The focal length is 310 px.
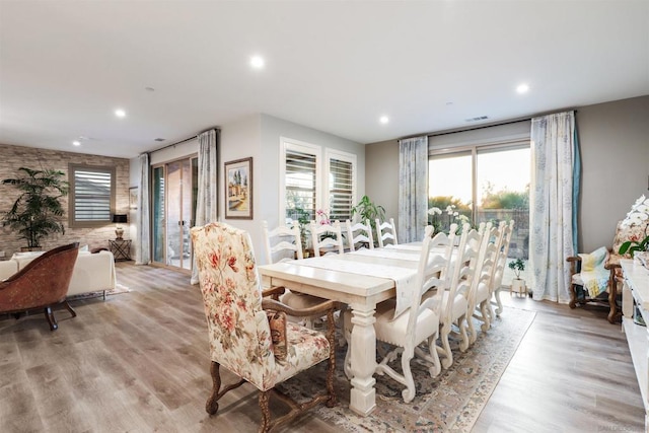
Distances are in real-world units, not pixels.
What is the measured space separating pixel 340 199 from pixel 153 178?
4.38m

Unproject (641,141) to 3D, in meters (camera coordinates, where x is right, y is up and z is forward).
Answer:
(3.92, 0.93, 3.83)

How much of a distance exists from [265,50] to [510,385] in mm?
3227

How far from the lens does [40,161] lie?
22.2ft

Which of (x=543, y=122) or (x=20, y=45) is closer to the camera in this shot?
(x=20, y=45)

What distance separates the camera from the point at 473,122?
15.8 ft

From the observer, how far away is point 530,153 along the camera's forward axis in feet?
14.8

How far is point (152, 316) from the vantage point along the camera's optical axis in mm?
3598

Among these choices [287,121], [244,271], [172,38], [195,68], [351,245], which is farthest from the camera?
[287,121]

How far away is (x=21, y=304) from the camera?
3131 mm

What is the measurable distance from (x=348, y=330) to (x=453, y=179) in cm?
403

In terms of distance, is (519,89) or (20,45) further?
(519,89)

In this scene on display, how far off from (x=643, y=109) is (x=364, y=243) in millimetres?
4160

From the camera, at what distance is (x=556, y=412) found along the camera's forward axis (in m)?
1.86

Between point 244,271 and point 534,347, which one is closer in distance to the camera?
point 244,271

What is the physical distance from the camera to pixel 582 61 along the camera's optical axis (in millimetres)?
2898

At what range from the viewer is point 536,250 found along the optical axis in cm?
438

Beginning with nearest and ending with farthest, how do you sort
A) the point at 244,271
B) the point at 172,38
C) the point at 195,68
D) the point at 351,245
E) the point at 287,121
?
the point at 244,271 → the point at 172,38 → the point at 195,68 → the point at 351,245 → the point at 287,121

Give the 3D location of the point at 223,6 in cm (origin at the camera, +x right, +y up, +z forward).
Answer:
(-69, 144, 213)

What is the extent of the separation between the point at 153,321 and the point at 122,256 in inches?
215

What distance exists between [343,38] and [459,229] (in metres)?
3.52

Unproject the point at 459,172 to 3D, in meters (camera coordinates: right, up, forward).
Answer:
(2.32, 0.75, 5.30)

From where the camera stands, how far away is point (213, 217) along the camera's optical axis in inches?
199
